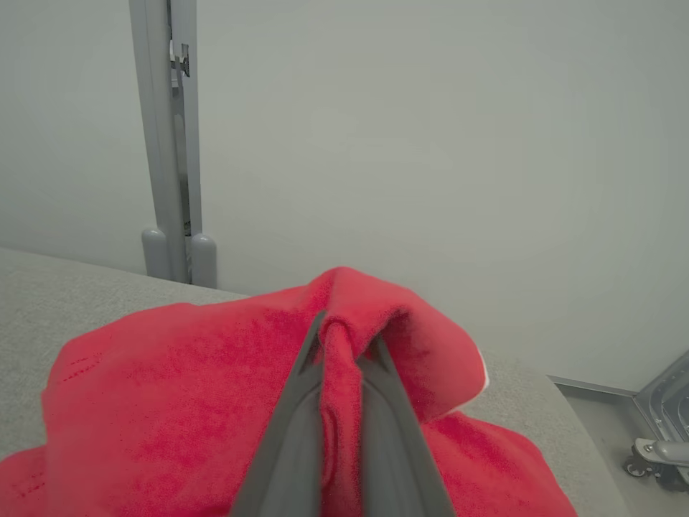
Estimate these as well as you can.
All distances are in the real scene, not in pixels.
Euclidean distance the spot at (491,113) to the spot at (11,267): 49.2 cm
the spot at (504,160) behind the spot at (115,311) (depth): 15.1 cm
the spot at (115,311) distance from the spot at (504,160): 43.0 cm
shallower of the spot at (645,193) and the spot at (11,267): The spot at (11,267)
